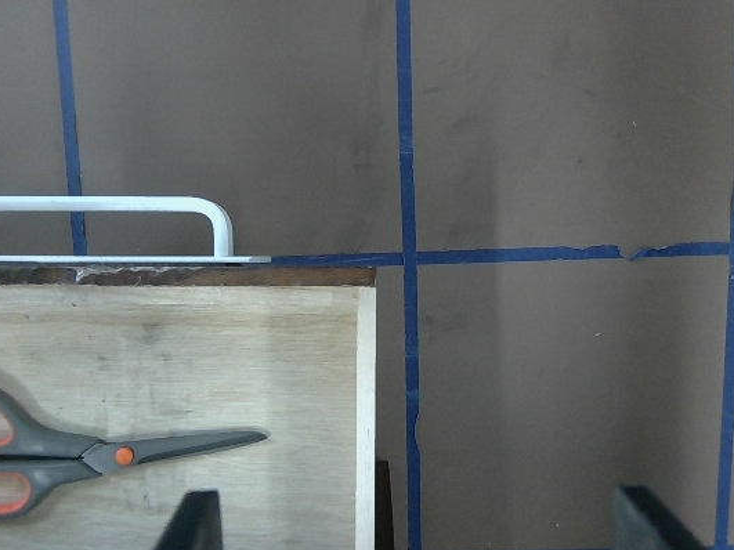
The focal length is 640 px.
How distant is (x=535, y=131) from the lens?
458 mm

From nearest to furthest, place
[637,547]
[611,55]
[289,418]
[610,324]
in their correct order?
[637,547] < [289,418] < [611,55] < [610,324]

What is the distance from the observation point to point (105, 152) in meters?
0.47

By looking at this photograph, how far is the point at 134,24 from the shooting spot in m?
0.45

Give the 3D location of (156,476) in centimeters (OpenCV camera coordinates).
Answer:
(-12.2, 11.7, 37.3)

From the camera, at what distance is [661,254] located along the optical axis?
0.47m

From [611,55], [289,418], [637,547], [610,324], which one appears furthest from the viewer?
[610,324]

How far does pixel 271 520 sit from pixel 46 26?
1.226 feet

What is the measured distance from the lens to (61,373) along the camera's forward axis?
37.1 cm

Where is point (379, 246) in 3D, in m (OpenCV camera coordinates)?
(0.009, -0.021, 0.473)

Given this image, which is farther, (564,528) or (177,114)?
(564,528)

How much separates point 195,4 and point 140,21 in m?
0.04

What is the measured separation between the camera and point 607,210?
466mm

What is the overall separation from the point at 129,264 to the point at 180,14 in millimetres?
232

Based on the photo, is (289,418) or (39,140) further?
(39,140)

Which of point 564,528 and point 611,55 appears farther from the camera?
point 564,528

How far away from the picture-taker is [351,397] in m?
0.37

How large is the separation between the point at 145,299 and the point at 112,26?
21.7 centimetres

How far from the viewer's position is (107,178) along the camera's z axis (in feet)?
1.54

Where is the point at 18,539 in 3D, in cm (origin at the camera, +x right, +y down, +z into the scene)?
(-20.5, 15.6, 37.7)

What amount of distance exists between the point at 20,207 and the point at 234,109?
0.18 m

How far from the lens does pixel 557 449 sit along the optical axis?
0.49 meters

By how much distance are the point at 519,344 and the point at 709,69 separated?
23.9 cm
